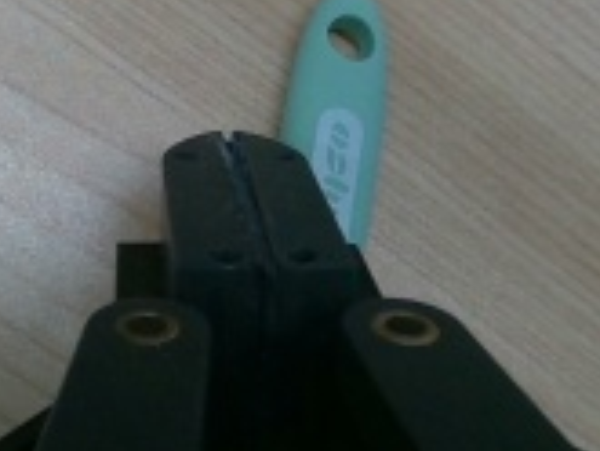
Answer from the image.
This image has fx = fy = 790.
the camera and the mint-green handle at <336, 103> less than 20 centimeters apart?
Yes

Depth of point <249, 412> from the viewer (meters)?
0.081 meters

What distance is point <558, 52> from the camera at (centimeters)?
14.1 centimeters

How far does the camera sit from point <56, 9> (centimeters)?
11.0 centimeters

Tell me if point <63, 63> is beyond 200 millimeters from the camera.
No

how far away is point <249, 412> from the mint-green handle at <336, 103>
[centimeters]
5.5 centimeters

